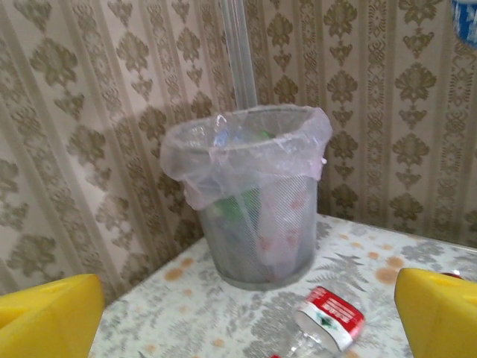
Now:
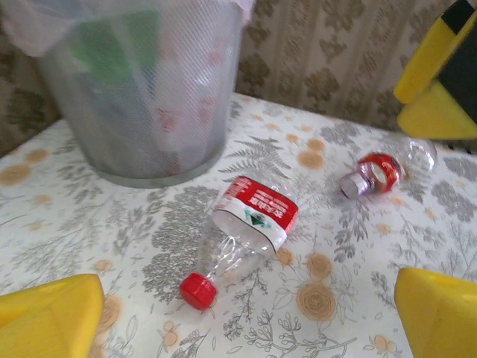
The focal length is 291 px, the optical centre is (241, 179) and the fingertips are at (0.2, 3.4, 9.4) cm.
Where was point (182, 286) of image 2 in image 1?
out of view
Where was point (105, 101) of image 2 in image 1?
[228, 232]
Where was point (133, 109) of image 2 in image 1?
[244, 236]
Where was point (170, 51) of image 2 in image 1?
[266, 204]
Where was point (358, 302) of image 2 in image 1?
out of view
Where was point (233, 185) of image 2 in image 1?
[312, 293]
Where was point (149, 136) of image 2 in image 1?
[253, 254]
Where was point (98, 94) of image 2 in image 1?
[225, 228]
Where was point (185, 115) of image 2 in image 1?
[277, 241]
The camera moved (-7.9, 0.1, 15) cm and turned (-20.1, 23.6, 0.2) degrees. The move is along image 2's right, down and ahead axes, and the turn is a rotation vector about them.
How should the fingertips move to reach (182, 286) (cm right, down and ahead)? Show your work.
Match in image 1: out of view, so can't triangulate
Estimated depth ≈ 25.5 cm
Right of the camera = (x − centre x) × depth ÷ focal length = (182 − 241) × 25.5 ÷ 291 = -5.2 cm
Down from the camera = (y − centre y) × depth ÷ focal length = (286 − 179) × 25.5 ÷ 291 = 9.4 cm
From the fingertips = (right, down, depth) − fingertips = (-5.2, 9.4, 25.5) − (0.2, 3.4, 9.4) = (-5.4, 6.0, 16.1) cm
Is that point where the fingertips would close? no
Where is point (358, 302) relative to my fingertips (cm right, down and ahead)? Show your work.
Match in image 1: out of view, so can't triangulate
Estimated depth ≈ 29.0 cm
Right of the camera ≈ 11.9 cm
Down from the camera ≈ 12.4 cm
From the fingertips = (right, down, depth) − fingertips = (11.9, 12.4, 29.0) − (0.2, 3.4, 9.4) = (11.7, 9.0, 19.6) cm
Is that point where the fingertips would close? no
